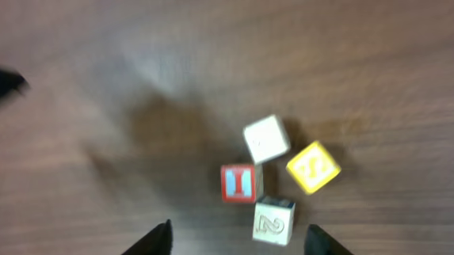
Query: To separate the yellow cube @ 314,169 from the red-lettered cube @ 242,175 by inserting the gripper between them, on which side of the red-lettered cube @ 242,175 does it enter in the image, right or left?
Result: Right
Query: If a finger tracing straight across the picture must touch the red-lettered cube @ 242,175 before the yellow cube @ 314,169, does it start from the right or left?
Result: Left
